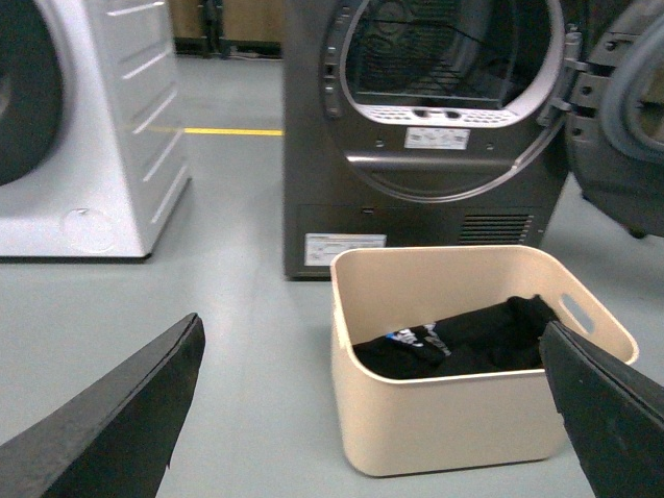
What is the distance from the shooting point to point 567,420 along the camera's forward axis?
0.299 ft

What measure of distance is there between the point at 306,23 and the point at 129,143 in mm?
473

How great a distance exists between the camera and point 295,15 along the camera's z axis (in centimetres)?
69.0

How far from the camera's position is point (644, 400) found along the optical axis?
71mm

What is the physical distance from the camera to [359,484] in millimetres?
548

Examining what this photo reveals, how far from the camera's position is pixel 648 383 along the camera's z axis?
3.04 inches

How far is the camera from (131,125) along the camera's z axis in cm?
91.6

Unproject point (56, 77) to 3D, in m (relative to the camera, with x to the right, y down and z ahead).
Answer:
(-0.500, -0.311, 0.751)

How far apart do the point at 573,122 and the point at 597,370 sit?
864 mm

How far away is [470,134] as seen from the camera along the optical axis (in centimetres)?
83.8

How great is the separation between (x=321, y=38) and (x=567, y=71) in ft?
1.530

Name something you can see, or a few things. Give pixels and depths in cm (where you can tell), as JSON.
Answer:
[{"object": "white machine", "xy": [134, 135], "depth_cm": 92.8}, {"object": "hamper", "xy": [456, 417]}, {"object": "dryer", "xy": [436, 202]}]

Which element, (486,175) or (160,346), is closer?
(160,346)

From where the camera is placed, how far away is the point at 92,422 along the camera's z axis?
0.064 meters

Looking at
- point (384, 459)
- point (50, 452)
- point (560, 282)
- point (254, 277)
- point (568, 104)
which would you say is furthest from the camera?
point (254, 277)

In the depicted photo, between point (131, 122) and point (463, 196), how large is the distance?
0.742 m

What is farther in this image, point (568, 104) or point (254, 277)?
point (254, 277)

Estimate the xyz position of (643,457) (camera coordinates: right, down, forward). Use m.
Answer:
(0.054, 0.037, 0.072)
